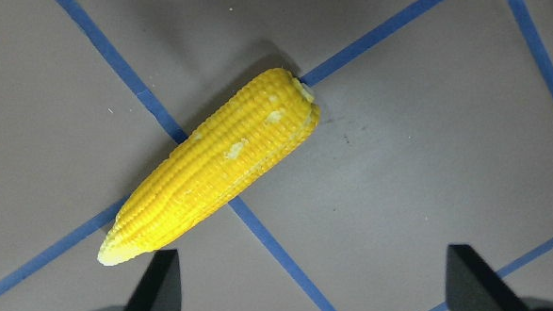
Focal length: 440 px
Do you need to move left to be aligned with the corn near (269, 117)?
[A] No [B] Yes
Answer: B
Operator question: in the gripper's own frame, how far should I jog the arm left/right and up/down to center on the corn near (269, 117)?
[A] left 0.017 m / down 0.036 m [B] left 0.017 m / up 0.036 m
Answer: B
